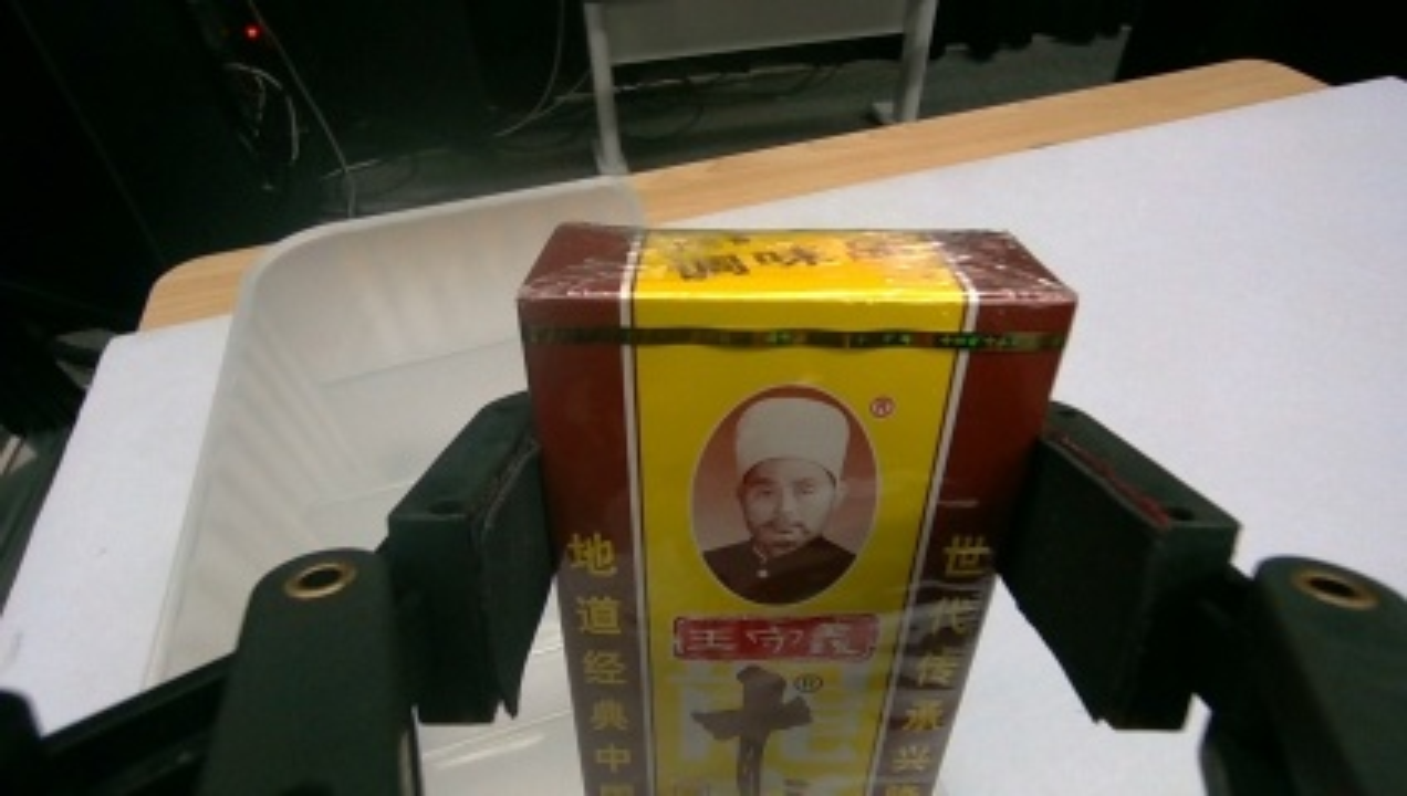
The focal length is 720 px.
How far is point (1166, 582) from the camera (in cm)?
6.7
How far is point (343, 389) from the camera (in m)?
0.229
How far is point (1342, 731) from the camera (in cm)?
4.8
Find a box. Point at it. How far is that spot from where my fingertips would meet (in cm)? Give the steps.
Where the fingertips would meet: at (765, 446), depth ≈ 11.4 cm
Box: at (794, 376), depth ≈ 7.9 cm
Forward = object depth - fingertip depth = 7.9 - 11.4 = -3.5 cm
Right of the fingertips ≈ 0.0 cm
Down from the fingertips ≈ -1.0 cm
Distance = √(forward² + right² + down²) = √((-3.5)² + 0.0² + (-1.0)²) = 3.6 cm
